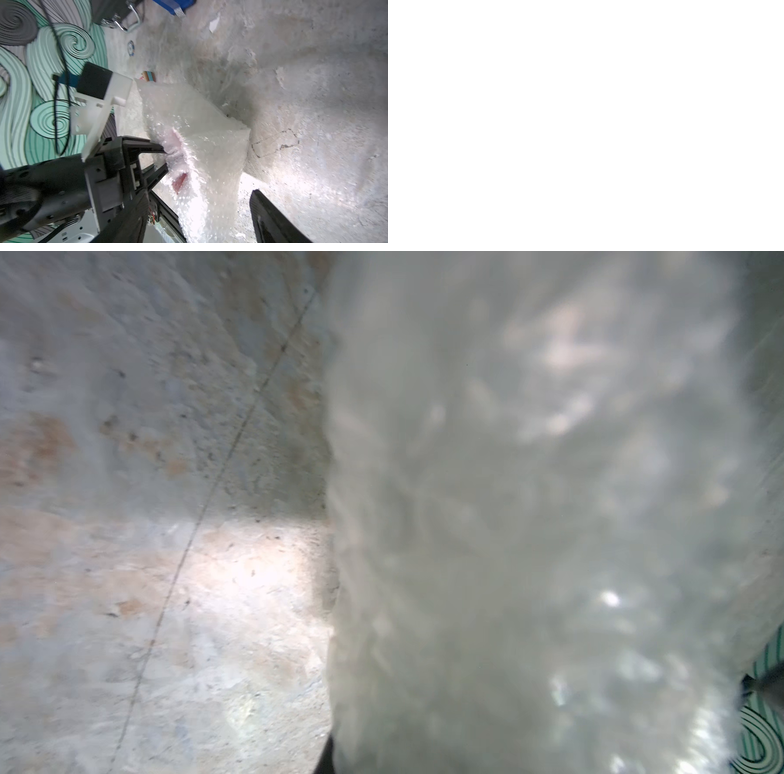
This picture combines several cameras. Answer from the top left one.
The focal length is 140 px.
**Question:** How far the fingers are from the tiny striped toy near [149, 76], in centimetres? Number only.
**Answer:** 30.1

